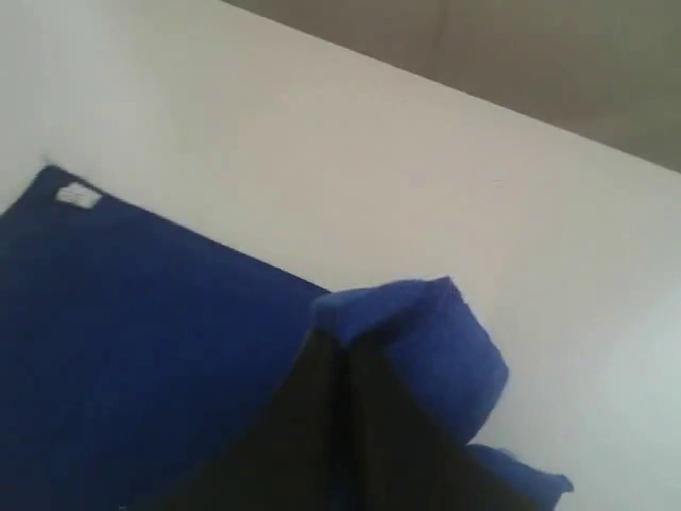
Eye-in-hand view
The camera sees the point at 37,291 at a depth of 399 millimetres.
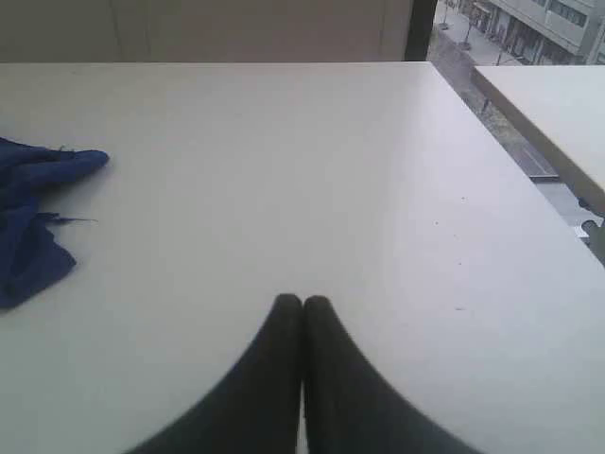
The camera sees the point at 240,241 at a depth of 370 millimetres.
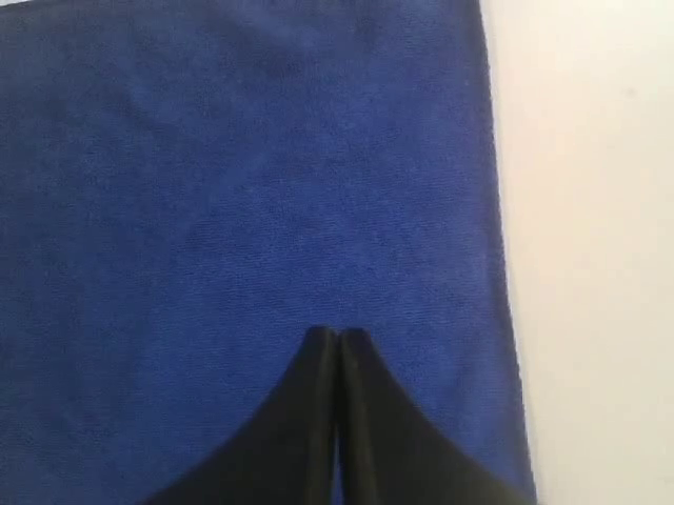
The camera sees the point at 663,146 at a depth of 208 millimetres.
